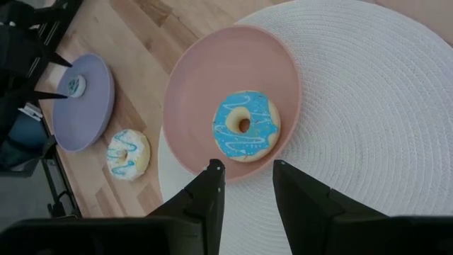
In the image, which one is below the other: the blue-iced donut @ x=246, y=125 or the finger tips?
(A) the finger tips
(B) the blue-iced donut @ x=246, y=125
A
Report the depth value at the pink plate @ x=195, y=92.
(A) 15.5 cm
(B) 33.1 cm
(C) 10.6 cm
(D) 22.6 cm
B
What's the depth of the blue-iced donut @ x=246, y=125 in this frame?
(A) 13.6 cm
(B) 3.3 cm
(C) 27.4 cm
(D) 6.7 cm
C
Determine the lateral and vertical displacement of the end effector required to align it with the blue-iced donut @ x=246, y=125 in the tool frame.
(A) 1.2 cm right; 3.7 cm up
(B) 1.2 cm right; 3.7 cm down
B
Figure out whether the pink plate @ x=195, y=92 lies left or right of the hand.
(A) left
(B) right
A
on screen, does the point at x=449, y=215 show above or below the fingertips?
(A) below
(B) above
A
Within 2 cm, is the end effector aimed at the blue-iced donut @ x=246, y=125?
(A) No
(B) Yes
A
